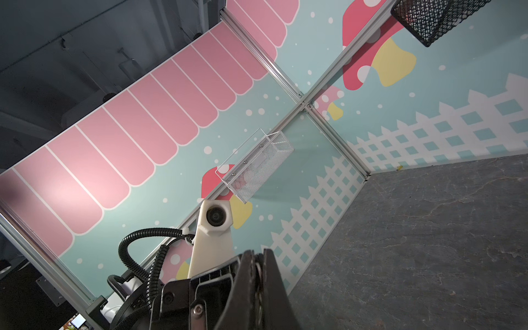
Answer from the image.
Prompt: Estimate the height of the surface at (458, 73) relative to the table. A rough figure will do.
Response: Its height is 200 millimeters.

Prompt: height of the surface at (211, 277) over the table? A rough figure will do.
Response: It's 366 millimeters up.

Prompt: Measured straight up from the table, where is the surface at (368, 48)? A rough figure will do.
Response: Its height is 380 millimeters.

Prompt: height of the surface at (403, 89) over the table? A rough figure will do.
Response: It's 230 millimeters up.

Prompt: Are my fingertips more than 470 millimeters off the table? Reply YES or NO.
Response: NO.

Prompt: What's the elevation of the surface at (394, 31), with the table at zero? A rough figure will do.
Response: Its height is 363 millimeters.

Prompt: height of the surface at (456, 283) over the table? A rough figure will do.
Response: Its height is 0 millimeters.

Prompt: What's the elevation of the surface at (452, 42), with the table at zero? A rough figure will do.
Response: It's 266 millimeters up.

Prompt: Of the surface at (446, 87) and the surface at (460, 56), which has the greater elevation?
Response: It's the surface at (460, 56).

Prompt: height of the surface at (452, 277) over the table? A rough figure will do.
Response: Its height is 0 millimeters.

